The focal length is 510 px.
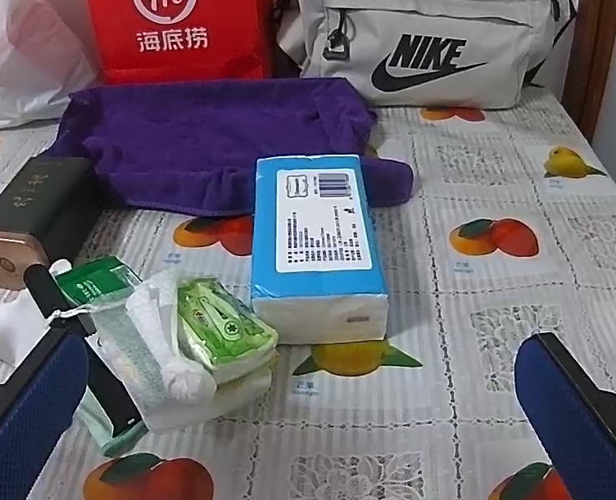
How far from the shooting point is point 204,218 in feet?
1.514

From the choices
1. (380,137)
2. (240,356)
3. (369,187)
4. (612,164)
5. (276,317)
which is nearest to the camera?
(240,356)

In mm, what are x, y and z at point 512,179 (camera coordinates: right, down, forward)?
(214, -70, 495)

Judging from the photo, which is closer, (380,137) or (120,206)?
(120,206)

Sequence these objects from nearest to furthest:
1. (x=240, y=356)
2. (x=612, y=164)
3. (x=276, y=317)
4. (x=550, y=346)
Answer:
(x=550, y=346) → (x=240, y=356) → (x=276, y=317) → (x=612, y=164)

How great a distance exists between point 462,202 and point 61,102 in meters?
0.517

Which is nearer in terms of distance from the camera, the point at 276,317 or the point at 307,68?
the point at 276,317

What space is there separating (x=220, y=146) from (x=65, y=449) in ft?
1.191

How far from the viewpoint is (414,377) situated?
1.096 ft

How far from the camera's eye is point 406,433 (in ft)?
0.989

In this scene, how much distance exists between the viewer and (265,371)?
12.08 inches

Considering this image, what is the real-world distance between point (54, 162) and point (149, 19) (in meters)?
0.249

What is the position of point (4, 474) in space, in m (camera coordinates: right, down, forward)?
(-0.052, 0.041, 0.070)

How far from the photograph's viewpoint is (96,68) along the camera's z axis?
25.12 inches

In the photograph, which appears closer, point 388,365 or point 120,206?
point 388,365

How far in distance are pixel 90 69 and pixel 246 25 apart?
24.0 cm

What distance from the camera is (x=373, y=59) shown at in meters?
0.569

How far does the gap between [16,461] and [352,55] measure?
578 mm

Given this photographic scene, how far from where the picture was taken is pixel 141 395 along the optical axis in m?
0.280

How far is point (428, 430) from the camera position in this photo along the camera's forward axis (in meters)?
0.302

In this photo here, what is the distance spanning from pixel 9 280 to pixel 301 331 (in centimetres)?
26.1

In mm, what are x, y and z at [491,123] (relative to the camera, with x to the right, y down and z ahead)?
(228, -152, 582)

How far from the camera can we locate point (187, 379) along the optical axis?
273mm
